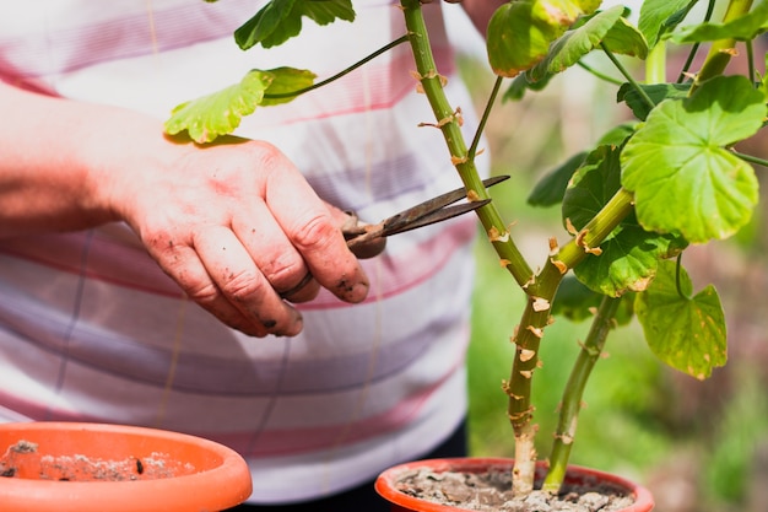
- From end to end, how long is the plant stem near <577, 394>? Answer in centimetres. Leave out the unit.
= 12.9
- I need the width of the thick green stem near <541, 322>. Answer in centimetres. Leave out the unit.
= 1.4
- What does the green leaf near <696, 162> measure across? Answer in centimetres. Leave out the unit.
= 8.9
- Quick one: depth of the green leaf near <696, 162>? Answer in centimetres. Leave out the unit.
= 80.4
- Need depth of the plant stem near <577, 394> from the camera. Answer in centimetres. Leave out the unit.
= 98.2
